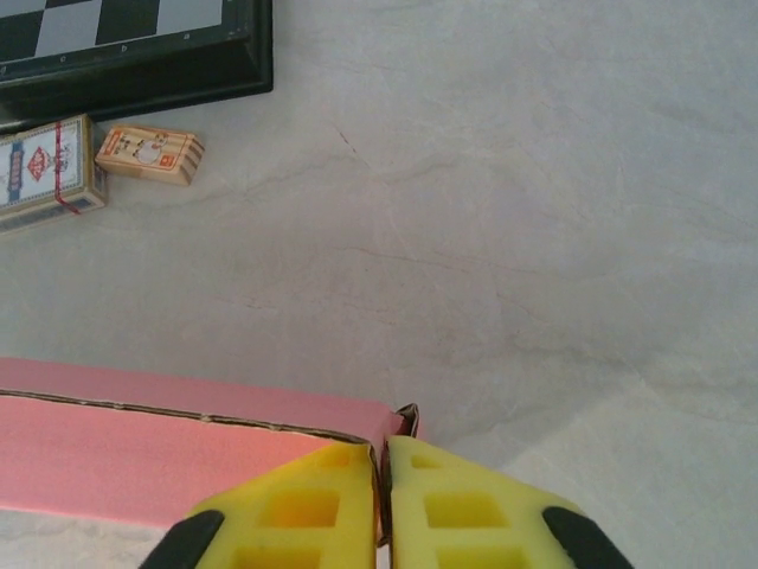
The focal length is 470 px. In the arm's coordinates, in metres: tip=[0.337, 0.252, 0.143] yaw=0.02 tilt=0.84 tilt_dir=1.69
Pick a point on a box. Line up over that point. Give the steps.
Box: at (51, 177)
Spot straight below the gripper: (410, 467)
Offset right in the picture ≈ -0.210 m
Offset up in the picture ≈ 0.163 m
Picture right, in the arm's axes = (cos(yaw), sin(yaw)) = (cos(0.02), sin(0.02)) = (1.000, 0.020)
Picture up, in the arm's axes = (-sin(yaw), cos(yaw)) = (-0.020, 1.000)
Move = offset right * picture right + offset up * picture up = -0.210 * (1.000, 0.020) + 0.163 * (-0.020, 1.000) = (-0.213, 0.159) m
Target = tip + move = (0.337, 0.252) + (-0.213, 0.159) = (0.124, 0.411) m
Length of the move = sqrt((-0.213)^2 + 0.159^2) = 0.266 m
Lined up before the move (within 0.02 m)? 0.266 >= 0.02, so no
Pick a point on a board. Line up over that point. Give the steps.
Board: at (98, 58)
Spot straight below the gripper: (410, 467)
Offset right in the picture ≈ -0.177 m
Offset up in the picture ≈ 0.229 m
Picture right, in the arm's axes = (cos(yaw), sin(yaw)) = (cos(0.02), sin(0.02)) = (1.000, 0.020)
Picture up, in the arm's axes = (-sin(yaw), cos(yaw)) = (-0.020, 1.000)
Move = offset right * picture right + offset up * picture up = -0.177 * (1.000, 0.020) + 0.229 * (-0.020, 1.000) = (-0.182, 0.225) m
Target = tip + move = (0.337, 0.252) + (-0.182, 0.225) = (0.155, 0.477) m
Length of the move = sqrt((-0.182)^2 + 0.225^2) = 0.289 m
Lined up before the move (within 0.02 m)? 0.289 >= 0.02, so no
